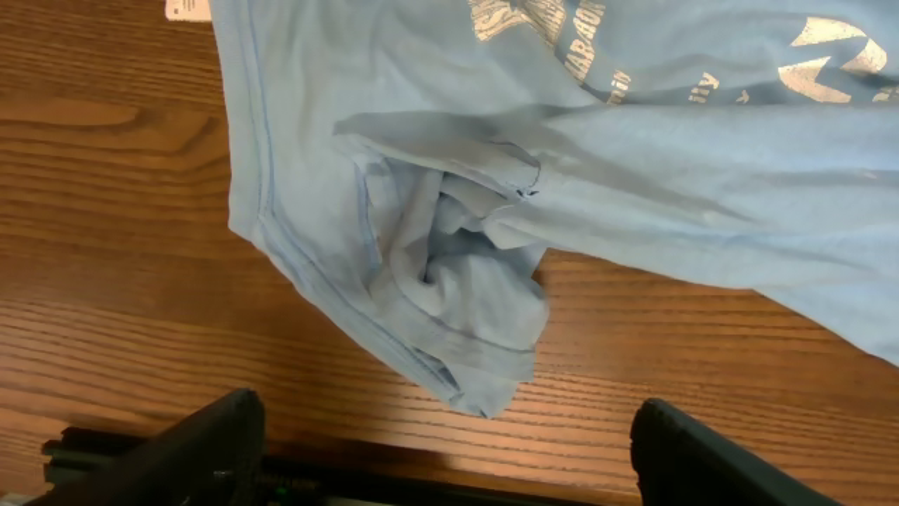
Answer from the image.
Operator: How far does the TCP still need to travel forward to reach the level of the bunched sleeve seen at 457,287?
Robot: 11.1 centimeters
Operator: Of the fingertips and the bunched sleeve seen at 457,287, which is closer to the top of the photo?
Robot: The bunched sleeve seen at 457,287
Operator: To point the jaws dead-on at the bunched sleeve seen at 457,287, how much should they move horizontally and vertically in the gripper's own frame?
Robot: 0.3 centimeters to the right; 3.3 centimeters down
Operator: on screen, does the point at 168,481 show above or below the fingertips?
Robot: Below
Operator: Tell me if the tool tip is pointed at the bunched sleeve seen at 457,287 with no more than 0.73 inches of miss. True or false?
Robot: False
